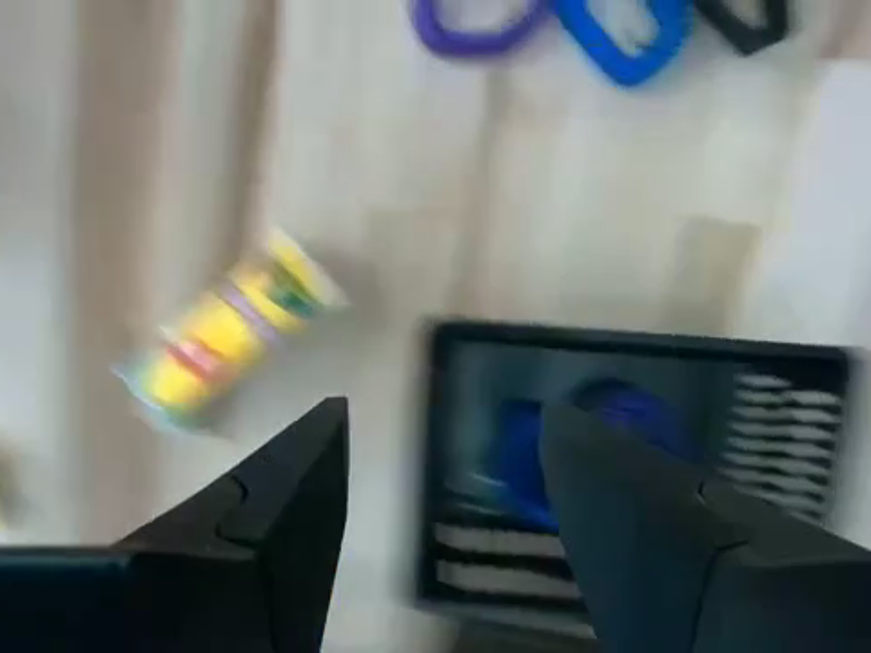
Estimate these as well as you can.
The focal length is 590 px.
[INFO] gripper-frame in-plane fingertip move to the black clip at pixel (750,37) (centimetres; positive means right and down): 13.0, -8.6
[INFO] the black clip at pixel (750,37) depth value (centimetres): 22.7
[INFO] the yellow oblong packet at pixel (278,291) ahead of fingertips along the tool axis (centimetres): 13.2
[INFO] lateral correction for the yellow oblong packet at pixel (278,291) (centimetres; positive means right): -5.5
